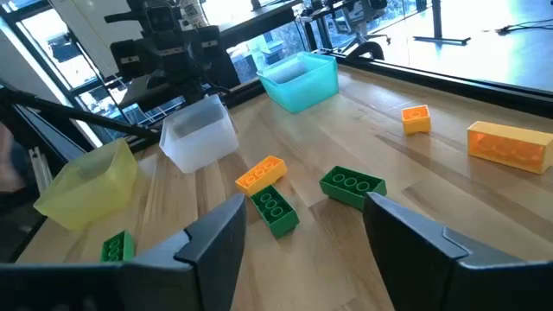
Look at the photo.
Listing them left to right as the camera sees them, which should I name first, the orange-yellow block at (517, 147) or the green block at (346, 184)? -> the green block
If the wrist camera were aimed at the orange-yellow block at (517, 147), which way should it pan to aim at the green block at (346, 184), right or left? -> left
